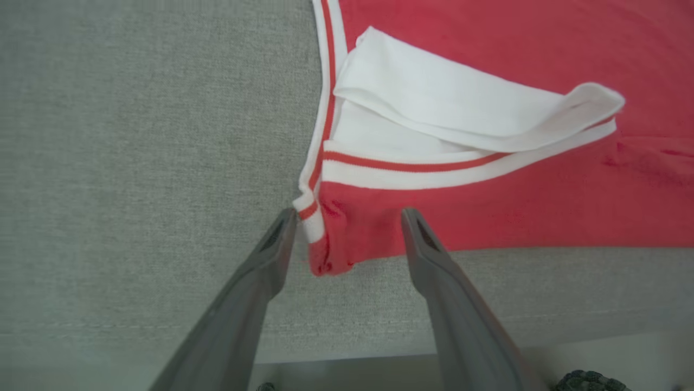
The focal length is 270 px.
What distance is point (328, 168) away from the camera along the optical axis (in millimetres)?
122

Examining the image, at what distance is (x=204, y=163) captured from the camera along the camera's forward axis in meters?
0.12

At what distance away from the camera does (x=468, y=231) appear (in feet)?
0.44

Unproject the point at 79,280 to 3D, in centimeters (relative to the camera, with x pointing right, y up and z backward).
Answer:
(-11.6, -4.1, -11.1)

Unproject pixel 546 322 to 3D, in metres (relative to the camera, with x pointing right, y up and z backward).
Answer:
(0.112, -0.075, -0.143)

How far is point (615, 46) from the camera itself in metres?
0.17

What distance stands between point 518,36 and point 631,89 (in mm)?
86

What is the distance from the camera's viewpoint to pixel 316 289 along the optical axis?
127mm

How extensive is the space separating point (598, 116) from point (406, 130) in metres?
0.10

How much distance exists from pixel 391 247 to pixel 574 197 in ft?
0.35

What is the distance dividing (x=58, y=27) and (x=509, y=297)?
0.27 meters

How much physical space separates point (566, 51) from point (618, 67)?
41mm

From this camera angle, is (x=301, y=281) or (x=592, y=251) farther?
(x=592, y=251)

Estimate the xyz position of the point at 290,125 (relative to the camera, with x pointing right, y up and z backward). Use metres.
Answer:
(-0.026, 0.030, -0.128)

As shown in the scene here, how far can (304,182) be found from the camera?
125mm

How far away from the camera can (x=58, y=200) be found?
0.364 ft

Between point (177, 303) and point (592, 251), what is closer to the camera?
point (177, 303)

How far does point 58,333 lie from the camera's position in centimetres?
10.9

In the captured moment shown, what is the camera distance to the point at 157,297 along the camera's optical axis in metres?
0.12

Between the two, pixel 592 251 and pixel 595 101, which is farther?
pixel 592 251

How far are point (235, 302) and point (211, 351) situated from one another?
0.039 ft
